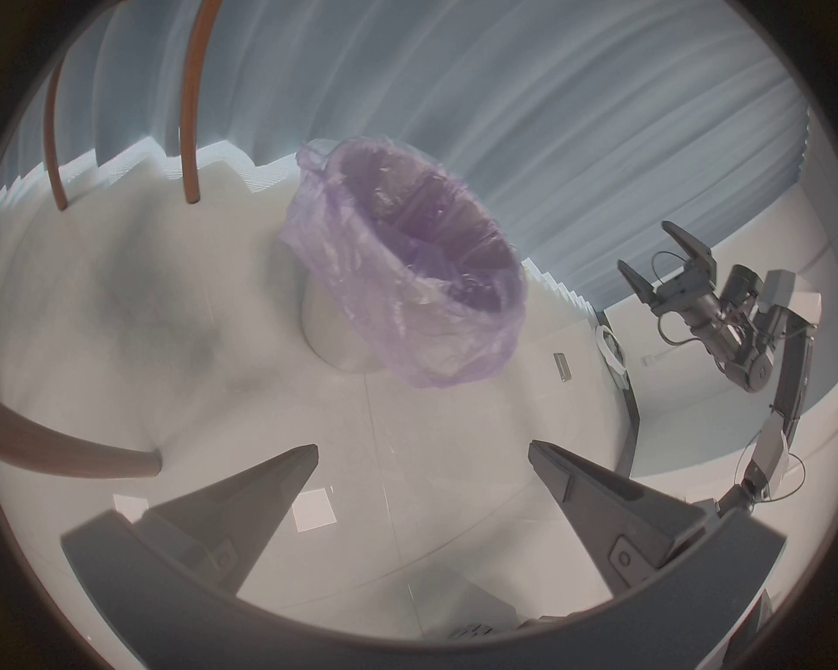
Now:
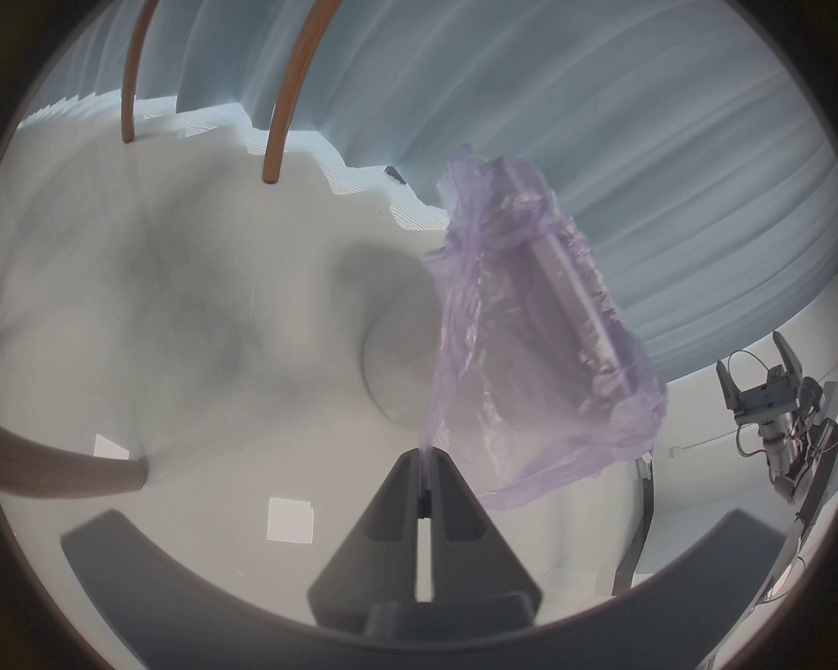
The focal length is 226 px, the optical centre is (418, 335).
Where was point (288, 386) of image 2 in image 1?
[249, 361]
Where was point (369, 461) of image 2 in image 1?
[327, 404]
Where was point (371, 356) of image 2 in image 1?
[307, 321]
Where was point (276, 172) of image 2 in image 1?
[196, 191]
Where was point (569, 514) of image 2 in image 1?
[538, 427]
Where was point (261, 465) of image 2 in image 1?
[244, 426]
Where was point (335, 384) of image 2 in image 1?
[286, 350]
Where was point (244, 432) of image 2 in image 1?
[224, 404]
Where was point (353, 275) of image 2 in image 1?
[282, 261]
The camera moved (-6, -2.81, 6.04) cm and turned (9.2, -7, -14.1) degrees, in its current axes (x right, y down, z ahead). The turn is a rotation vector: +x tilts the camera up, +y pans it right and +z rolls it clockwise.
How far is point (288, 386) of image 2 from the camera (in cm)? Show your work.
Same point in image 1: (249, 361)
Lens distortion: too large to triangulate
Depth by eye ≈ 21.1 cm
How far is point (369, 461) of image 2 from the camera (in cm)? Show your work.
Same point in image 1: (327, 404)
Lens distortion: too large to triangulate
Depth by eye ≈ 22.7 cm
